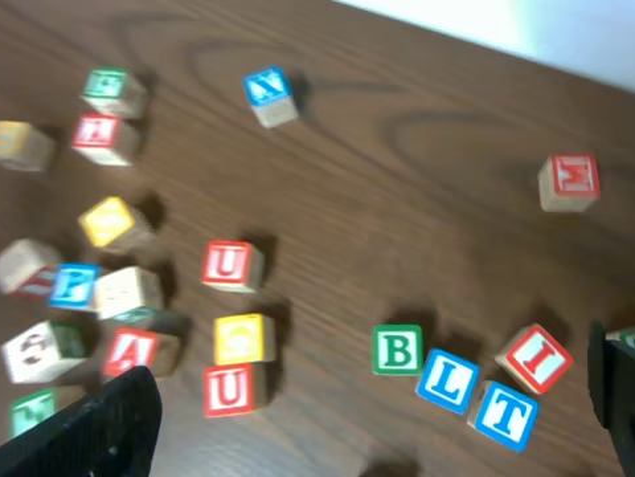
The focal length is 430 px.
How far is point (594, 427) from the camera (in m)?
0.27
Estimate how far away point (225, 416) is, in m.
0.29
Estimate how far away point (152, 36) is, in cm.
39.6
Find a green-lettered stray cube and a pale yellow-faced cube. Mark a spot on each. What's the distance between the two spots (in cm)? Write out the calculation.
Green-lettered stray cube: at (398, 338), depth ≈ 26.8 cm
Pale yellow-faced cube: at (16, 145), depth ≈ 33.8 cm
Offset across the image ≈ 32.8 cm
Depth offset = 33.8 − 26.8 = 7.0 cm
Straight-line distance = √(offset across the image² + depth offset²) = √(32.8² + 7.0²) = 33.5 cm
